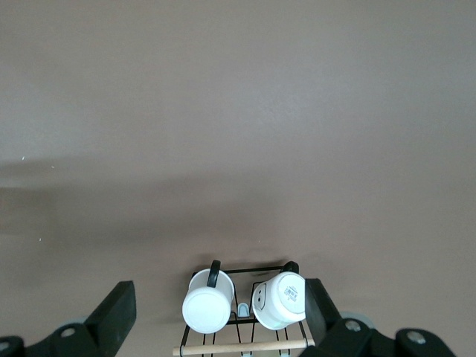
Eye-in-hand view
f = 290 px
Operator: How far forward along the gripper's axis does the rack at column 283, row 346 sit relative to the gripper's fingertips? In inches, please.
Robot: Roughly 11.7 in.
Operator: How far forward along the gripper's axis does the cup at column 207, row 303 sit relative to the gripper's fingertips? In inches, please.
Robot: Roughly 11.7 in.
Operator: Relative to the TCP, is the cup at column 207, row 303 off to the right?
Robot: No.
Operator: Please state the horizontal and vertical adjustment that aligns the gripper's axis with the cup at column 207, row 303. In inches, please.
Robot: 1.6 in left, 7.2 in down.
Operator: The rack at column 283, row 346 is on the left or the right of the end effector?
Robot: Right.
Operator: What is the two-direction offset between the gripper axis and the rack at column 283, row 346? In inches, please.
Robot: 3.5 in right, 10.4 in down.
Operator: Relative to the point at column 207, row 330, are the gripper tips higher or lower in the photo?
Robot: Higher.
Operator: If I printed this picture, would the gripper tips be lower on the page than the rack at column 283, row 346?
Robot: No.
